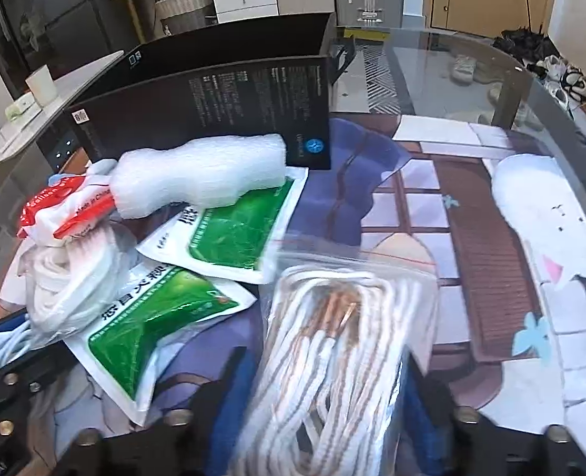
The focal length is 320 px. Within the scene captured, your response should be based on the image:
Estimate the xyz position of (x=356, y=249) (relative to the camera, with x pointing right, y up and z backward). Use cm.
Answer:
(3.1, -0.5, -15.6)

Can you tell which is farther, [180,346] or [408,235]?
[408,235]

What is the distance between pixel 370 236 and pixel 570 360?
0.400 feet

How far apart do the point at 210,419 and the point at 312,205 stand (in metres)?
0.127

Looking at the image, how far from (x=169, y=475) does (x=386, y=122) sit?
0.789 ft

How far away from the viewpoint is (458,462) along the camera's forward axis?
0.183 feet

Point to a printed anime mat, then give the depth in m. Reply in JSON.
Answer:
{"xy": [489, 238], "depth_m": 0.151}

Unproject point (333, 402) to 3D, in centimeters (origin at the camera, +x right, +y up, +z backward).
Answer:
(1.3, -5.5, -9.7)

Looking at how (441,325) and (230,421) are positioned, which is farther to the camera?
(441,325)

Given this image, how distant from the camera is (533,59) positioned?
1.298 metres

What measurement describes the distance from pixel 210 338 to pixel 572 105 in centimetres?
180.2

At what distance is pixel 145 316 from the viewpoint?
0.126m

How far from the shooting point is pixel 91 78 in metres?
0.800

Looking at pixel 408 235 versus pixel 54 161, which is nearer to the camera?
pixel 408 235

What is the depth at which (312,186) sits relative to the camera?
7.37 inches

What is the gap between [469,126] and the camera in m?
0.216

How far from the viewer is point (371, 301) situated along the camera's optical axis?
0.387ft

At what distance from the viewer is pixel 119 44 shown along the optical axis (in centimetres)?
161.0
